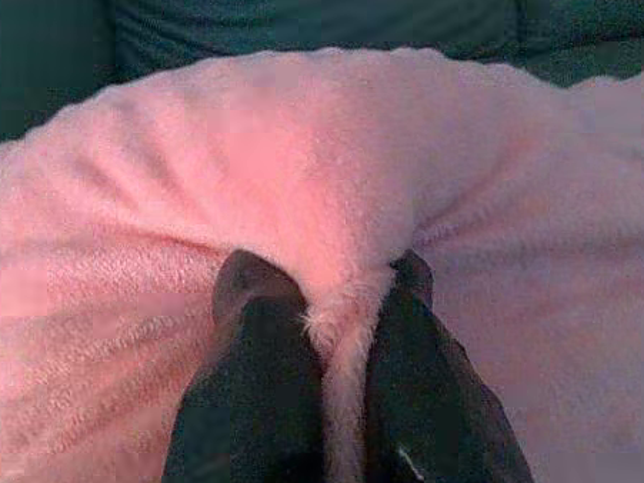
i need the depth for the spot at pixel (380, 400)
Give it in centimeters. Roughly 6.2 cm.
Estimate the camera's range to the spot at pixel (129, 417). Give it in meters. Looks like 0.094 m.
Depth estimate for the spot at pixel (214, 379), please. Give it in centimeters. I'd estimate 6.5 cm.
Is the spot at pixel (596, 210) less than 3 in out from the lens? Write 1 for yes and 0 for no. 0
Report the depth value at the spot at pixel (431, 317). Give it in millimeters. Roughly 73 mm from the viewpoint.
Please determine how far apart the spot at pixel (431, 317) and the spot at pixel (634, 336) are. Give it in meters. Close to 0.064 m.
